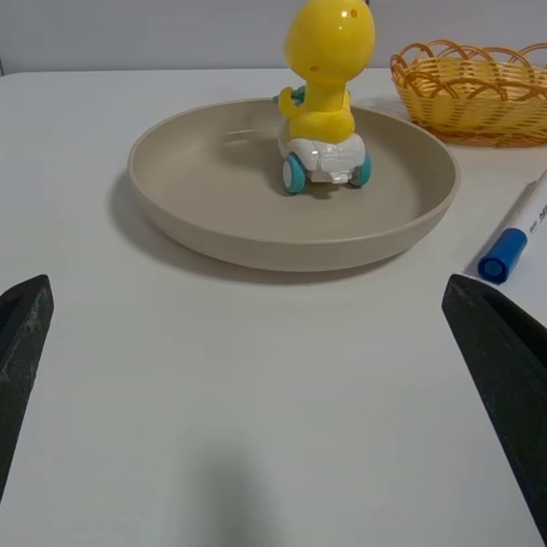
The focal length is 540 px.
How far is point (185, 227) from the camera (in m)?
0.29
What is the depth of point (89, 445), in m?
0.22
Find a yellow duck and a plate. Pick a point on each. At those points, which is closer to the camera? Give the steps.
Yellow duck: at (331, 30), depth ≈ 31.2 cm
Plate: at (206, 159), depth ≈ 40.5 cm
Comparison: 31.2 < 40.5
Closer: yellow duck
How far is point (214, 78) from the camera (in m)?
0.58
